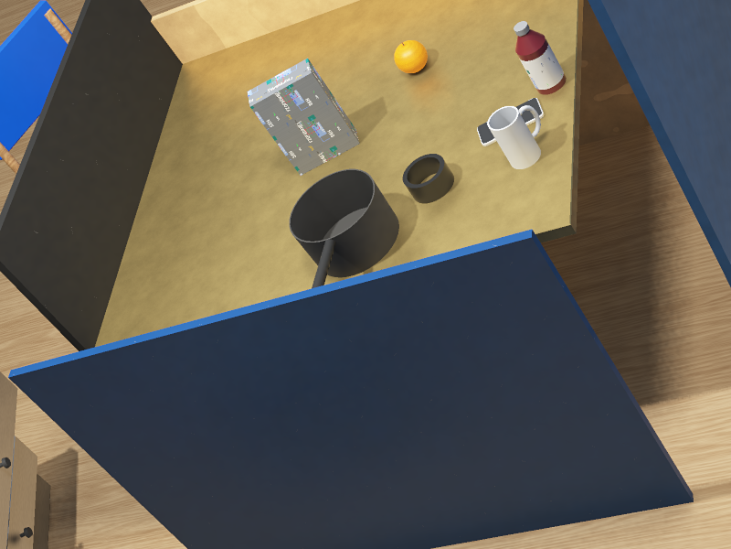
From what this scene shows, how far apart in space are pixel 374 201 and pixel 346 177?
0.470 feet

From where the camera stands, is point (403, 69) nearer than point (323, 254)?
No

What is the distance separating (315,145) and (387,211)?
0.360 metres

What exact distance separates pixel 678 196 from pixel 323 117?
3.246 ft

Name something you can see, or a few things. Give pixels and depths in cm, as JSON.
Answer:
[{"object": "pot", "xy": [337, 214], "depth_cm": 313.3}, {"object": "mug", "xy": [515, 135], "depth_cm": 290.8}]

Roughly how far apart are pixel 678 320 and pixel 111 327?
1299mm

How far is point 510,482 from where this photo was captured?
121.61 inches

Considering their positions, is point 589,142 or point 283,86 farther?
point 589,142

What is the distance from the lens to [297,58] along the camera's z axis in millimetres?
3667

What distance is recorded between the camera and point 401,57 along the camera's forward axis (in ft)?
10.929

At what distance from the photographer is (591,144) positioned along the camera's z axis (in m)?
3.960

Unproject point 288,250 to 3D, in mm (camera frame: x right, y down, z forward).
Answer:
(-166, -52, 3167)

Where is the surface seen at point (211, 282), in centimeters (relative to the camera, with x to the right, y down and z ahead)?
(-33.8, 1.7, 322.6)

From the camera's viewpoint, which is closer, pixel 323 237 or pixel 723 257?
pixel 723 257

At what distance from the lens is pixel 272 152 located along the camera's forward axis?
344.4cm

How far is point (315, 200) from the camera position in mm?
3094

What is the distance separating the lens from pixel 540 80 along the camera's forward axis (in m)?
3.061

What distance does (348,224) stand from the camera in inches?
122.72
